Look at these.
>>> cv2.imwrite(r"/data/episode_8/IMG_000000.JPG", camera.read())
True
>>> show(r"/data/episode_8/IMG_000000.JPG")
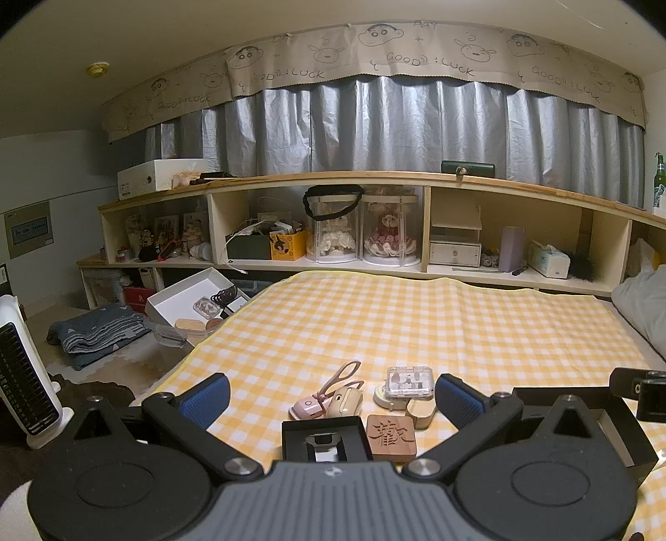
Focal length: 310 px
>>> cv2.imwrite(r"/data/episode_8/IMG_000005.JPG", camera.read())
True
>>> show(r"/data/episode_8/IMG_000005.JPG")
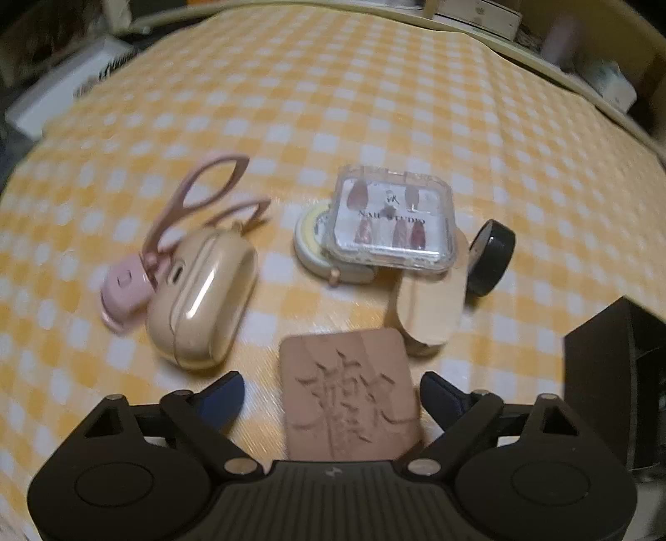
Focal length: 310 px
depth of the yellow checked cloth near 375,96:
9.9in.
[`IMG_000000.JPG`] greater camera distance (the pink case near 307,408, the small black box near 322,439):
The pink case.
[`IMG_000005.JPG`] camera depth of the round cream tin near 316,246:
6.9in.
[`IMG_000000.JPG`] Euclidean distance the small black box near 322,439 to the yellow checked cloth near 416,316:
16.0in.
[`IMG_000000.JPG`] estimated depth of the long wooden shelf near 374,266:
36.1in.
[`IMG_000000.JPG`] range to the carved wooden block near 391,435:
14.4in.
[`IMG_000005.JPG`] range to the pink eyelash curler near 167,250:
5.9in.
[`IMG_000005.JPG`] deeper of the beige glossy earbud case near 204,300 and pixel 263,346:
Pixel 263,346.
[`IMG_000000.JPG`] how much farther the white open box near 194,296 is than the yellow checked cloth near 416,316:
8.7in.
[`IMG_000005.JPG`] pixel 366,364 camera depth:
5.7in.
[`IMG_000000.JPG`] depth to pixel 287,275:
38.9in.
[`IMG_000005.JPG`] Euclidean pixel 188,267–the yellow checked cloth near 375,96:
9.6in.
